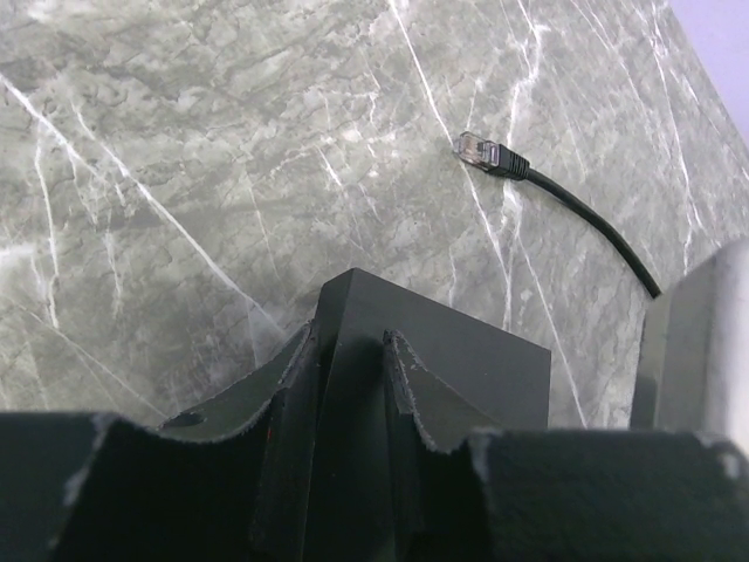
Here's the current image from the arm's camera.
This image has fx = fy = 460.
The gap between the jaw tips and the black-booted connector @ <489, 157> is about 13.5 cm.
